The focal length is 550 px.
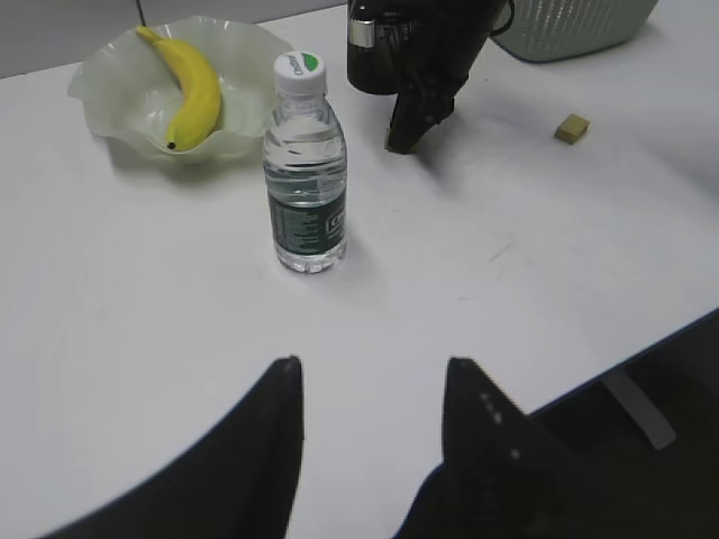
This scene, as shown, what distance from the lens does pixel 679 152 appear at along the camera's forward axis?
556 millimetres

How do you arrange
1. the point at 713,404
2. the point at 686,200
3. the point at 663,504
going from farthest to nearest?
the point at 713,404, the point at 663,504, the point at 686,200

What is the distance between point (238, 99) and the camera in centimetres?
59.1

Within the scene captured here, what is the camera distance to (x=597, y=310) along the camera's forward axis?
0.429 meters

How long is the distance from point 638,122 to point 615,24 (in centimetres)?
13.6

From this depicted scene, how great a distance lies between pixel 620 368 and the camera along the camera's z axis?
0.408 m

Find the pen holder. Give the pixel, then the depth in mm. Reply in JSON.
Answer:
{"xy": [378, 51], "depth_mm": 576}

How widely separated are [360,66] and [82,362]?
396 millimetres

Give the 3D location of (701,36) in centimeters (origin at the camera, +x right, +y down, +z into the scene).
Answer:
(43.5, -27.1, 70.9)

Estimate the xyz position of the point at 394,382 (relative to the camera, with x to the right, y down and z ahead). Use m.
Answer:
(0.024, 0.093, 0.384)

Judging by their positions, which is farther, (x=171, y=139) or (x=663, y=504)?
(x=663, y=504)

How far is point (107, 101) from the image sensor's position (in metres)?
0.535

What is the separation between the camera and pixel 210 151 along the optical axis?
0.491m

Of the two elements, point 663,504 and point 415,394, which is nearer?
point 415,394

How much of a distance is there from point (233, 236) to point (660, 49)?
0.572 meters

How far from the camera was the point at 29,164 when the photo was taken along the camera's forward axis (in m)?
0.516

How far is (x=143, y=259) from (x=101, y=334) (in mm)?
70

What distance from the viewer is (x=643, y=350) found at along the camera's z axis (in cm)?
41.0
